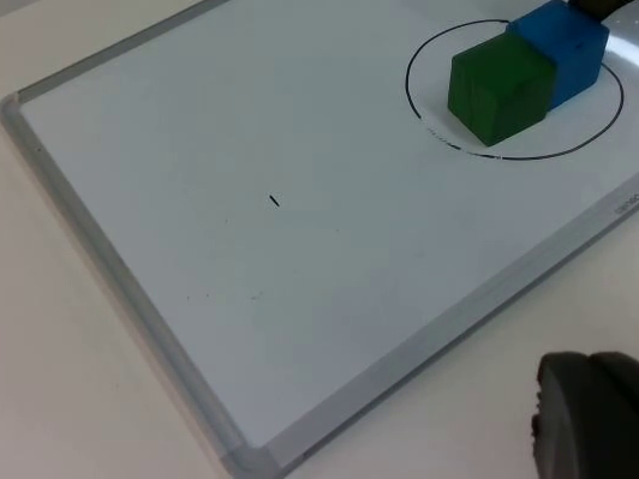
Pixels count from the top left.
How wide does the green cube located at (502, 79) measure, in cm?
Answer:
7.7 cm, roughly.
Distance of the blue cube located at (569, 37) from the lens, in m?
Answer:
0.503 m from the camera.
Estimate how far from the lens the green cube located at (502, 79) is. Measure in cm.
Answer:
It's 48.6 cm away.
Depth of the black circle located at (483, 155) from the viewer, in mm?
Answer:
It's 512 mm away.
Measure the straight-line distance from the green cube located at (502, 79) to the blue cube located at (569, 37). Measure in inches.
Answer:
Approximately 2.4 in.
